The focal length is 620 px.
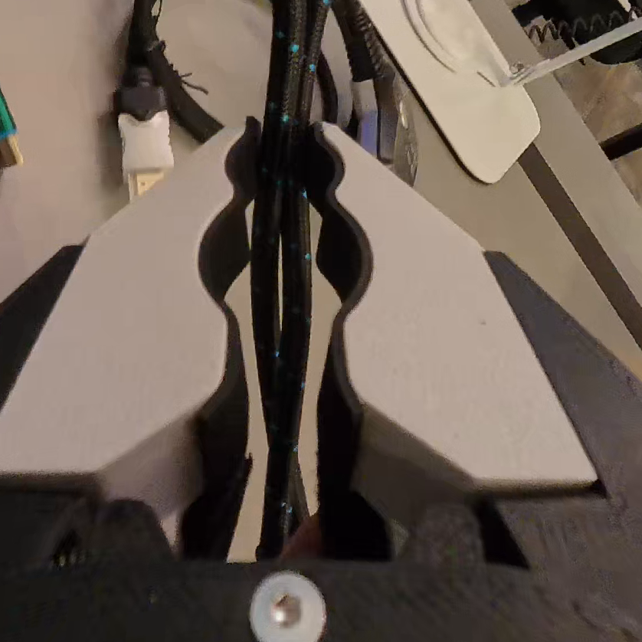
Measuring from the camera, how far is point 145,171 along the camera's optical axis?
214mm

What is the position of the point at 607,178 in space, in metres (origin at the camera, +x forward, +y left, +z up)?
(0.582, -0.269, 0.141)

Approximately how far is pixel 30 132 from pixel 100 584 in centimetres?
19.0

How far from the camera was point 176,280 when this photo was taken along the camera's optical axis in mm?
88

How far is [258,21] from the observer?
0.989 feet

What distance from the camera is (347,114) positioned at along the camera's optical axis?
33.1cm

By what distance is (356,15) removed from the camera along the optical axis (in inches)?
10.28

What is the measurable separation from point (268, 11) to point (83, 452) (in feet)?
0.992

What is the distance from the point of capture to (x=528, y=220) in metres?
0.443

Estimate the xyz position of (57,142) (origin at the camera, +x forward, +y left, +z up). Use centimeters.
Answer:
(20.9, 9.5, 6.6)

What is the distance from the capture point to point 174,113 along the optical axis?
0.240 metres

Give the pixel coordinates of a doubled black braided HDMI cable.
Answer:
[293, 250]

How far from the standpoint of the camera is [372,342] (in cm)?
8.1
